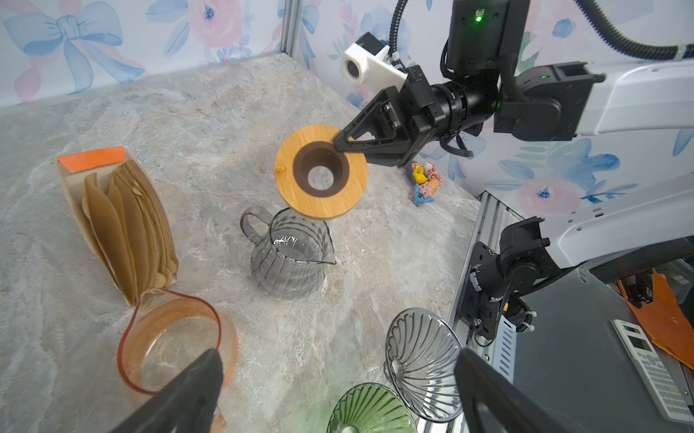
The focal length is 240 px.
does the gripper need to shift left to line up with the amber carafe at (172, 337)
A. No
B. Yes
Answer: B
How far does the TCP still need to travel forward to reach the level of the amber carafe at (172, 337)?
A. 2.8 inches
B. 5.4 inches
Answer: B
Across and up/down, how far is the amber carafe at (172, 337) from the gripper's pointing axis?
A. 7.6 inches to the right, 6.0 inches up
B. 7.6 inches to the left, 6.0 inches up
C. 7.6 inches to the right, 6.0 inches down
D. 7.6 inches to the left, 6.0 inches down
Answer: D
